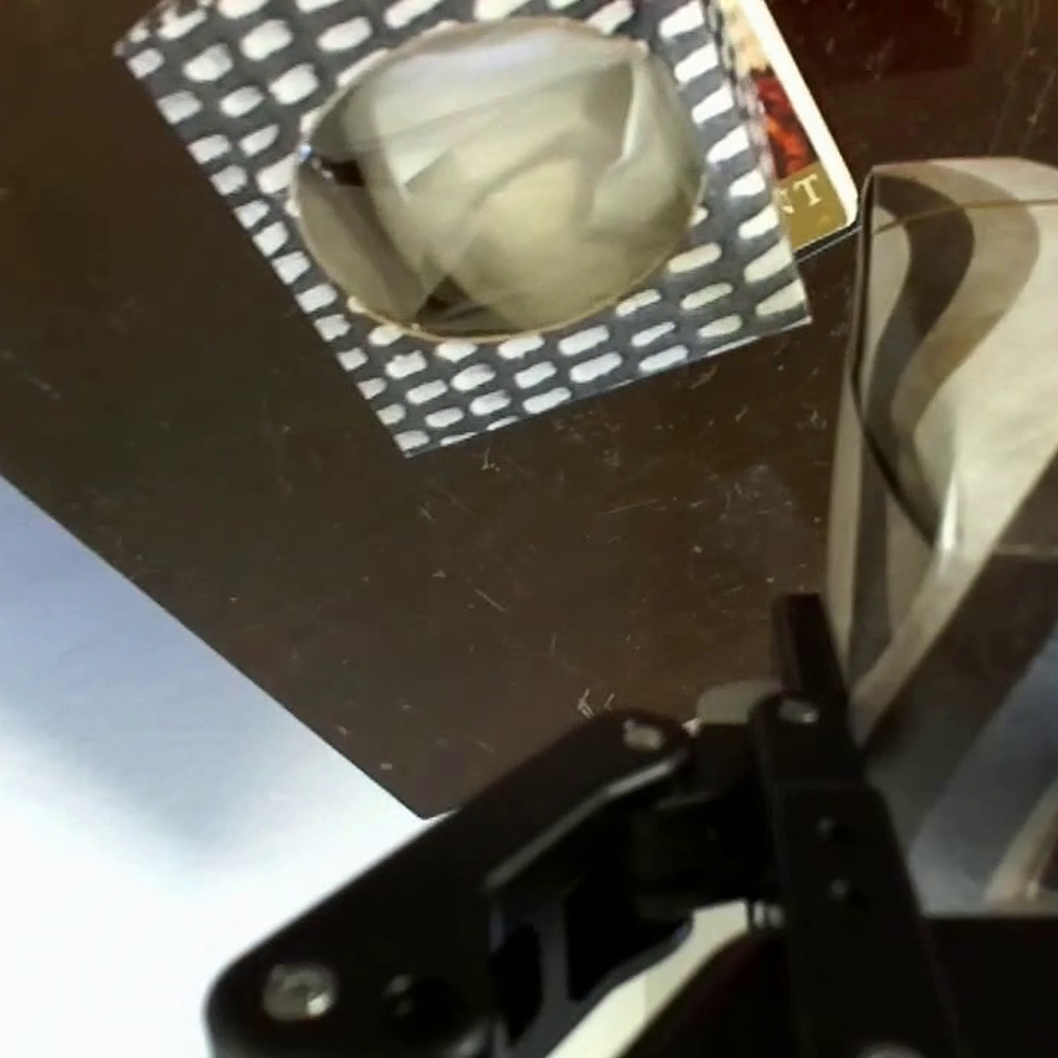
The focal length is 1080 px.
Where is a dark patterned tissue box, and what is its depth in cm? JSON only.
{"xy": [246, 63], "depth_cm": 21.6}
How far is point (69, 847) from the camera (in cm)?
75.7
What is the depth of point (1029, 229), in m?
0.139
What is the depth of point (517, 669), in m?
0.601
